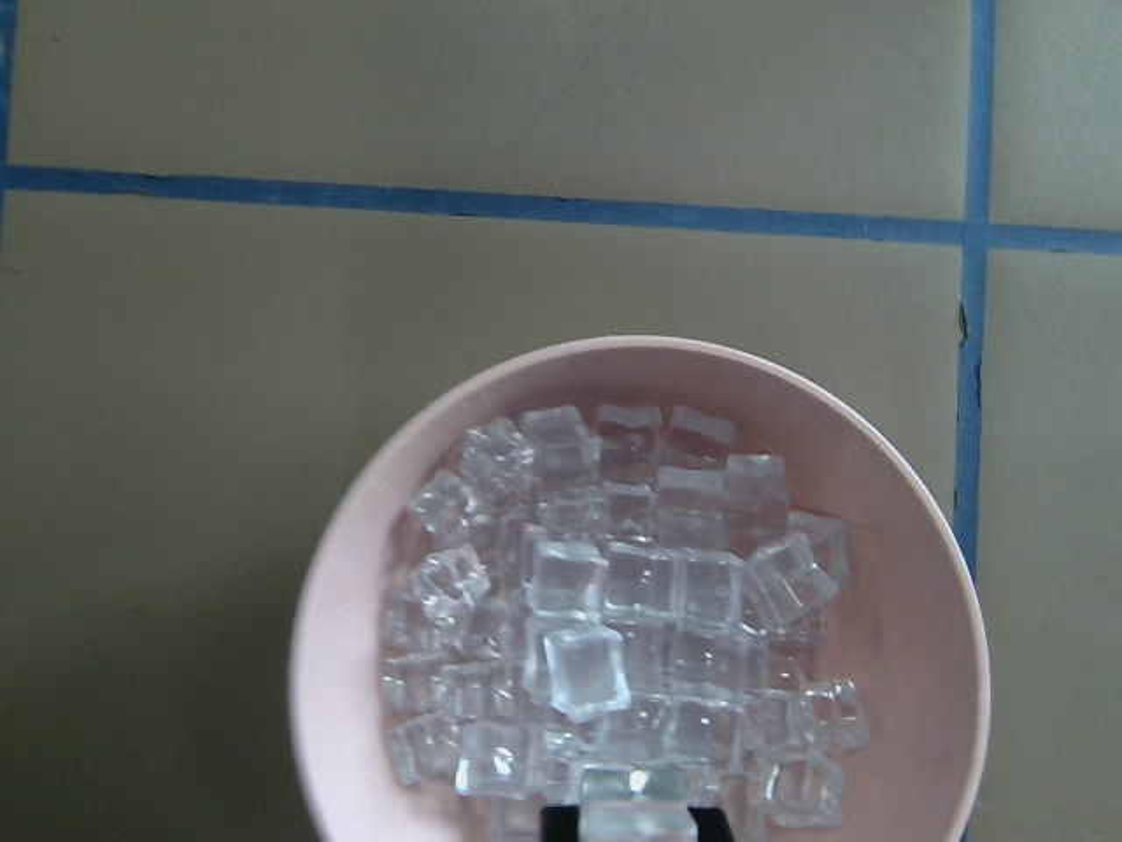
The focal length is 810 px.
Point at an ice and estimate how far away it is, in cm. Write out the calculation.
Location: (582, 656)
Edges: (579, 628), (594, 716)
Apparent size = √((594 − 579)² + (716 − 628)²) = 89 px
True size ≈ 3.0 cm
Depth = focal length × true size ÷ apparent size = 810 × 3.0 ÷ 89 = 27.3 cm
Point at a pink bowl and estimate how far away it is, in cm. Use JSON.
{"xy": [908, 639], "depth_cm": 26.5}
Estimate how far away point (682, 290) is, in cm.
33.6
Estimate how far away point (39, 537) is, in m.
0.33
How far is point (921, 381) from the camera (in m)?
0.34
